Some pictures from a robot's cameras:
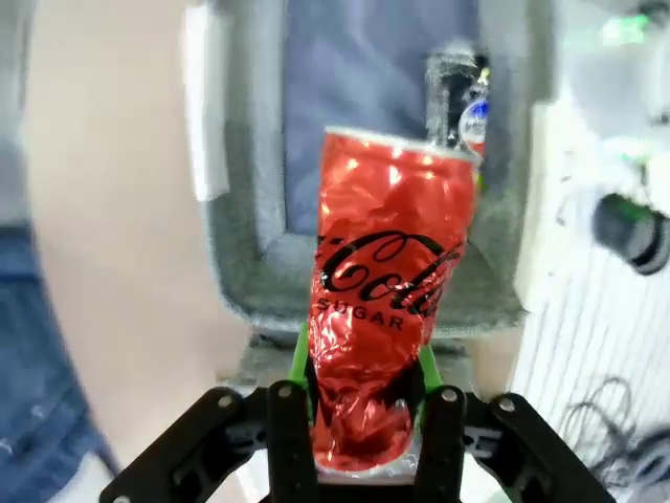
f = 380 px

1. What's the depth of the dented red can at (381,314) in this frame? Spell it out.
Five inches.
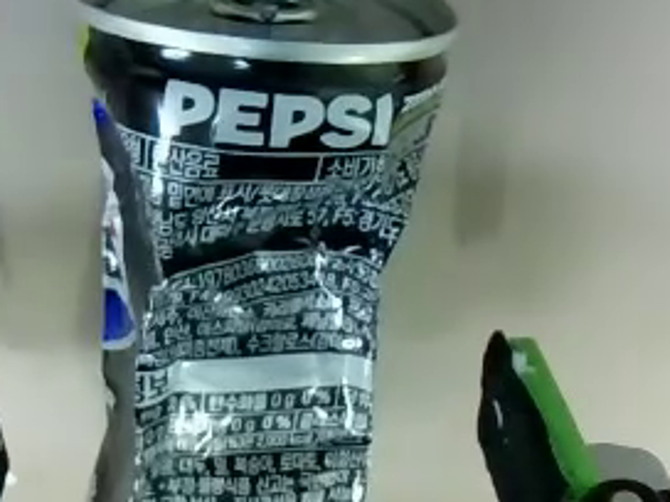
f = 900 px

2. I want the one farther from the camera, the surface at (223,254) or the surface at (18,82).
The surface at (18,82).
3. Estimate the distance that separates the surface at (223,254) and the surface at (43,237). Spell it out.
Two inches.
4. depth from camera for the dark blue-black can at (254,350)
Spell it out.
Five inches.
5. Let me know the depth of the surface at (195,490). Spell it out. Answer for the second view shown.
Five inches.
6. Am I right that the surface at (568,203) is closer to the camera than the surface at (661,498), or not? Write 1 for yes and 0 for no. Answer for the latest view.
0
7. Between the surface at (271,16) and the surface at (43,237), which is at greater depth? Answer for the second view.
The surface at (43,237).
